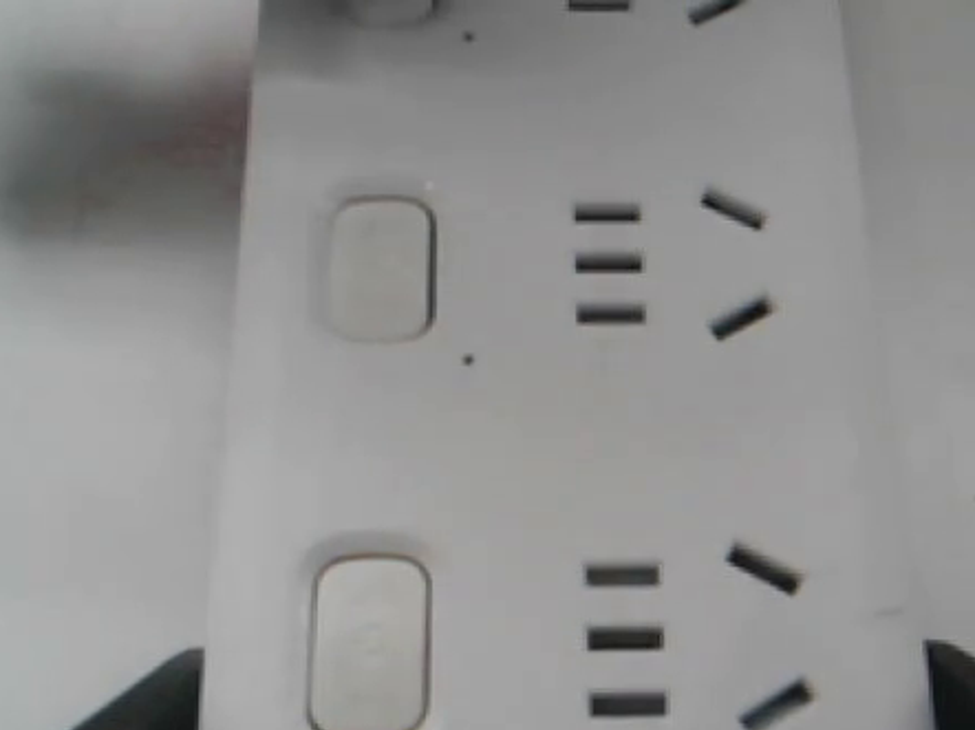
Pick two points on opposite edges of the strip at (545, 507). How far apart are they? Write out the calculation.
Actual size ≈ 6.6 cm
Edge pixels: (219, 507), (898, 507)
Size in the image = 898 − 219 = 679 px
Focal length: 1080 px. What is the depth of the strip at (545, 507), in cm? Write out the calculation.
Depth = focal length × actual size / size in the image = 1080 × 6.6 / 679 = 10.5 cm
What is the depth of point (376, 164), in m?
0.117
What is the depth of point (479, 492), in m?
0.105
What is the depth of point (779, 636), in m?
0.102
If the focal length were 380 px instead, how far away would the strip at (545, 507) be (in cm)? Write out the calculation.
Depth = focal length × actual size / size in the image = 380 × 6.6 / 679 = 3.7 cm
